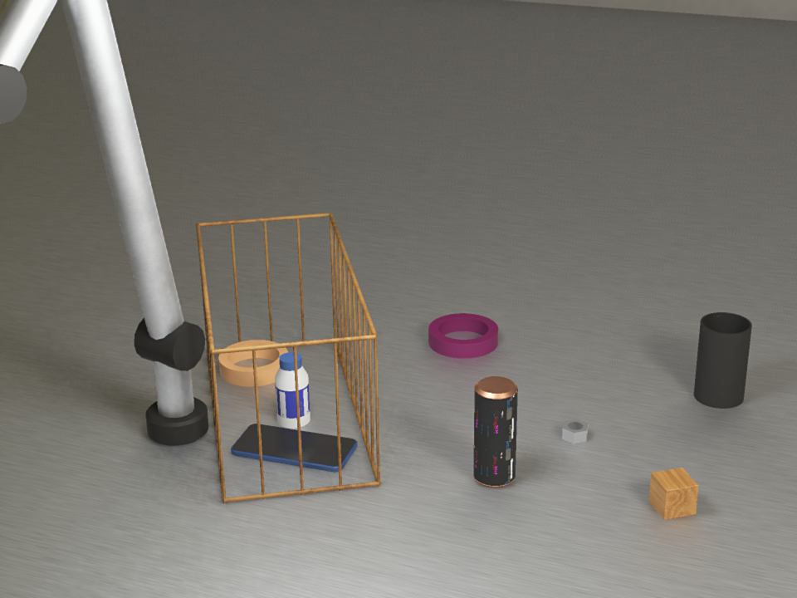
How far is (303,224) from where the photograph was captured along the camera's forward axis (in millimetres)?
2470

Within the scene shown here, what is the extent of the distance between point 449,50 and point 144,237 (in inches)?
84.17

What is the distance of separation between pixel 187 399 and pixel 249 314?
1.264 feet

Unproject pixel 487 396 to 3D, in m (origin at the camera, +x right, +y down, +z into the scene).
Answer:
(0.108, 0.118, 1.602)

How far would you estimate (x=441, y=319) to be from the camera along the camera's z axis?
2.041 m

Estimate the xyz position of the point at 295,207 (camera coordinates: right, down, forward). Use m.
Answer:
(-0.198, -0.177, 2.553)

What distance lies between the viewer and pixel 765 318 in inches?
82.02

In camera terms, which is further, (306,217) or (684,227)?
(684,227)

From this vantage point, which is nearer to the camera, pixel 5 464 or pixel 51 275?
pixel 5 464

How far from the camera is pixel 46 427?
180.7 centimetres

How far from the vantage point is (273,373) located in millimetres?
1907

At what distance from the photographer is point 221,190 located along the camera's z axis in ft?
8.667

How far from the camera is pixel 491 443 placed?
5.336 feet

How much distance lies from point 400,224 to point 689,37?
1.603 meters

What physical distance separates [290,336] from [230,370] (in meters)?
0.169

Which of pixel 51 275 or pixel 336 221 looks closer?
pixel 51 275

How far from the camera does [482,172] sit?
107.06 inches
